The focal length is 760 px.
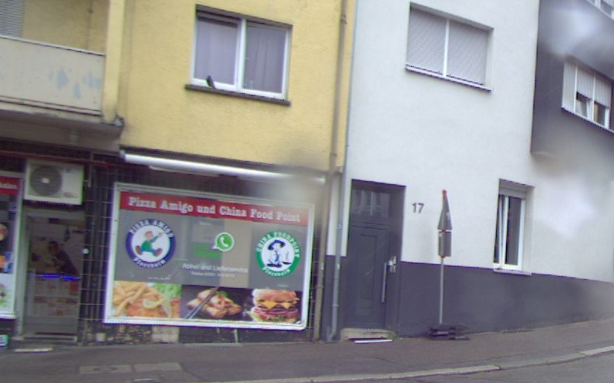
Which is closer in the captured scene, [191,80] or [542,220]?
[191,80]

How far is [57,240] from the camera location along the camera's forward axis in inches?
755

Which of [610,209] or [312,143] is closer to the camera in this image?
[312,143]

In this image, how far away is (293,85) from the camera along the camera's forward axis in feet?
49.3

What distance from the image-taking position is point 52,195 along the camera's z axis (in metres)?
13.8

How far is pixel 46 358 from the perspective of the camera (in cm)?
1205

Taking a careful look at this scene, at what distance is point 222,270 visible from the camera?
1490cm

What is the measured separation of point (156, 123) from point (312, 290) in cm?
411

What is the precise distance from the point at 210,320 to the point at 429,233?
4784mm

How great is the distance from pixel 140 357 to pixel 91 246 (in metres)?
2.54

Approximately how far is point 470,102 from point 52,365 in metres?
9.87

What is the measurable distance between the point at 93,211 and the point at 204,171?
79.6 inches

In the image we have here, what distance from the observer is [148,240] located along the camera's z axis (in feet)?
47.9

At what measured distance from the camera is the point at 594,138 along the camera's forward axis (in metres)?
19.0

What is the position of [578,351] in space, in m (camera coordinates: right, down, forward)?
(5.18, 2.93, 13.76)

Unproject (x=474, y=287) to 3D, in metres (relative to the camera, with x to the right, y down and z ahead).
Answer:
(3.71, 2.03, 16.48)

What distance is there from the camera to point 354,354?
12.6 metres

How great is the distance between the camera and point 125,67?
1432 centimetres

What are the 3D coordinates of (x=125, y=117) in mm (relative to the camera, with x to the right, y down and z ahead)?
(-3059, -1196, 14225)

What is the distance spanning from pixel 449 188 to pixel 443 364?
519cm

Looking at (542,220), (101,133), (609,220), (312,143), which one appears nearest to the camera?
(101,133)

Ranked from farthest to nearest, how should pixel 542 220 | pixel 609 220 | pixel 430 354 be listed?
1. pixel 609 220
2. pixel 542 220
3. pixel 430 354
